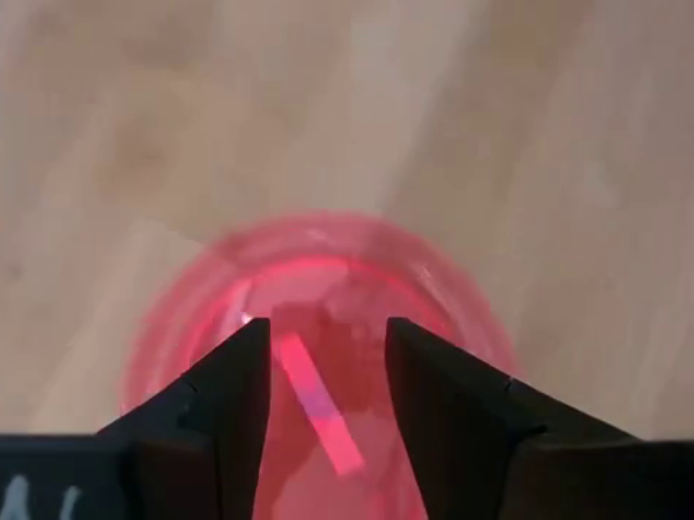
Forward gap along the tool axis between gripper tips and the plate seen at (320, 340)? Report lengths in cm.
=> Roughly 8.1cm
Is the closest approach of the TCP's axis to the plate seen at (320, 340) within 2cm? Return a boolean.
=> False
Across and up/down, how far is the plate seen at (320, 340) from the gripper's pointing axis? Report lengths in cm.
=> 0.4cm right; 4.3cm down
